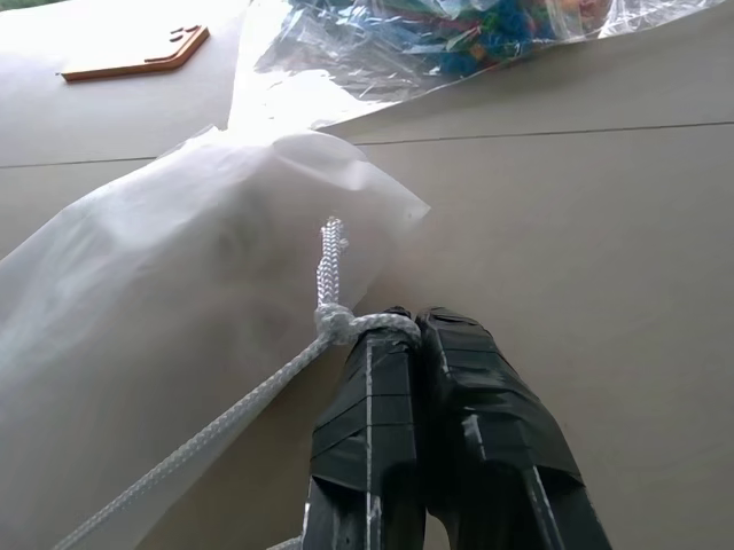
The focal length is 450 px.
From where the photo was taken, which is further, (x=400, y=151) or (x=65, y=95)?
(x=65, y=95)

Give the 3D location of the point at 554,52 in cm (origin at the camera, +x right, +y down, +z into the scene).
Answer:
(12.0, -13.4, 26.3)

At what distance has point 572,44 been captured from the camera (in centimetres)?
26.1

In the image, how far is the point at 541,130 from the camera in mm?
224

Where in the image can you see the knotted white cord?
(330, 300)

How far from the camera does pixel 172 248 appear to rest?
0.468ft

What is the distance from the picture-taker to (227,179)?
0.15 metres

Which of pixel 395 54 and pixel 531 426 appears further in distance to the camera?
pixel 395 54

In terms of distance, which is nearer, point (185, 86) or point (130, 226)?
point (130, 226)

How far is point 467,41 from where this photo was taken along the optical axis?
0.27 m

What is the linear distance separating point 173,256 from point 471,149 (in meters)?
0.15

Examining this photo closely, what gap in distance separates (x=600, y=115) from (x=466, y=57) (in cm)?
9.0

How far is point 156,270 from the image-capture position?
0.460 feet

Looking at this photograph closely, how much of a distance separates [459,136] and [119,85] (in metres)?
0.33

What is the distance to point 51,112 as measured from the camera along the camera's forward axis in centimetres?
41.1

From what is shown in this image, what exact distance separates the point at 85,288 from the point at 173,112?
241mm

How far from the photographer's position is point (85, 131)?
1.203 feet

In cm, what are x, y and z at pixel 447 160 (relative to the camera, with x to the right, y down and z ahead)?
(4.8, -5.9, 22.6)
